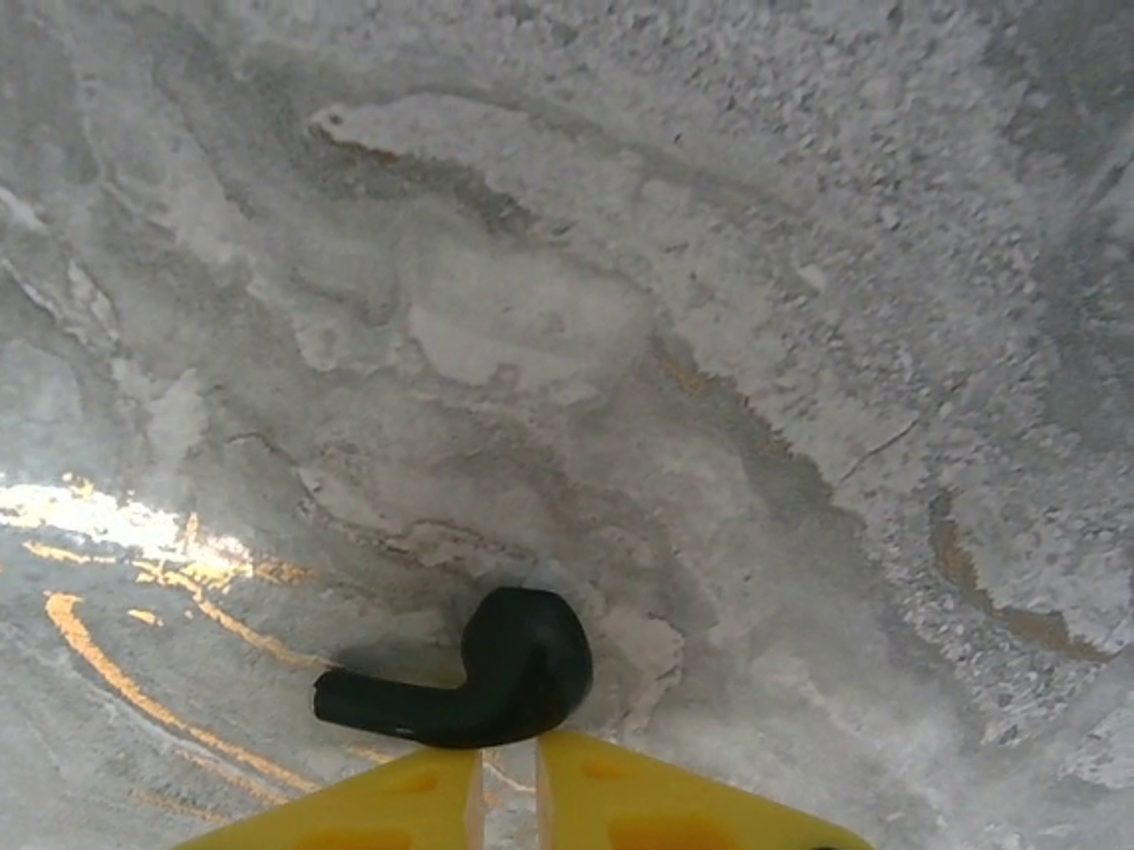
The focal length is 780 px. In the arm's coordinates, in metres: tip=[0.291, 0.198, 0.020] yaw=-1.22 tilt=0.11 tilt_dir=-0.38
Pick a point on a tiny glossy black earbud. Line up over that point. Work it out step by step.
Tiny glossy black earbud: pixel (527, 654)
Where the gripper would land: (504, 729)
Offset right in the image ≈ 0.002 m
Offset up in the image ≈ 0.016 m
Image right, in the arm's axes = (cos(yaw), sin(yaw)) = (cos(-1.22), sin(-1.22)) = (0.344, -0.939)
Image up, in the arm's axes = (-sin(yaw), cos(yaw)) = (0.939, 0.344)
Move = offset right · image right + offset up · image up = 0.002 · (0.344, -0.939) + 0.016 · (0.939, 0.344) = (0.016, 0.004) m
Target = tip + move = (0.291, 0.198) + (0.016, 0.004) = (0.307, 0.202) m
Length of the move = √(0.016² + 0.004²) = 0.016 m
Already lined up (within 0.02 m)? 0.016 < 0.02, so yes
